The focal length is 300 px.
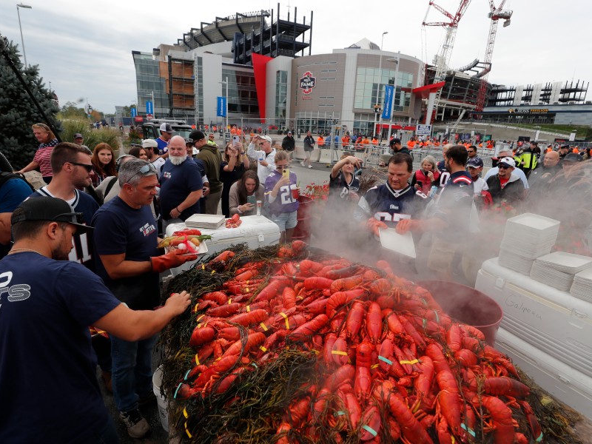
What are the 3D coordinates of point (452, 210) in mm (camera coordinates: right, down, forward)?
(2170, -161, 4101)

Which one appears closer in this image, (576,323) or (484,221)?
(576,323)

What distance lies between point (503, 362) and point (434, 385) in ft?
2.03

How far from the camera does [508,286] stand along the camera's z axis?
3006 mm

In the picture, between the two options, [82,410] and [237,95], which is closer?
[82,410]

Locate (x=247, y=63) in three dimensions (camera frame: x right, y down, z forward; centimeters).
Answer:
(-1055, -3484, 6662)

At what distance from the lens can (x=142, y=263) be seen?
280cm

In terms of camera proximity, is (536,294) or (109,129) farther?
(109,129)

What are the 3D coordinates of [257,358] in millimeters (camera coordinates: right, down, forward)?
(-272, 964, 2145)

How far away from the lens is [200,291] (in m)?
2.89

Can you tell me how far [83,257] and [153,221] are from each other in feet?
2.78

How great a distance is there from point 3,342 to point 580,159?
10196 mm

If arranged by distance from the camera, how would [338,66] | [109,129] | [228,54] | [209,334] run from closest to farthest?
[209,334] < [109,129] < [338,66] < [228,54]

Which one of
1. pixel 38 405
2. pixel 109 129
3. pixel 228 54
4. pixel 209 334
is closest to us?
pixel 38 405

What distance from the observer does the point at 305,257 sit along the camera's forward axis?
3.56m

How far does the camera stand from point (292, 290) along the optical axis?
2.81 m

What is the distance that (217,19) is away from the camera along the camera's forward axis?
73.3 m

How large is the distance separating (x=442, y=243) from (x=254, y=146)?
718 centimetres

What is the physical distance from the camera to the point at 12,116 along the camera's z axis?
955cm

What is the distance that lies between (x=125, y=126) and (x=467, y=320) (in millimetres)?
45194

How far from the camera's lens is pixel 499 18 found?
7531 centimetres

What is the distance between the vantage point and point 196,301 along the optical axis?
2.80 meters

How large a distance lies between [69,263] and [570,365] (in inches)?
151
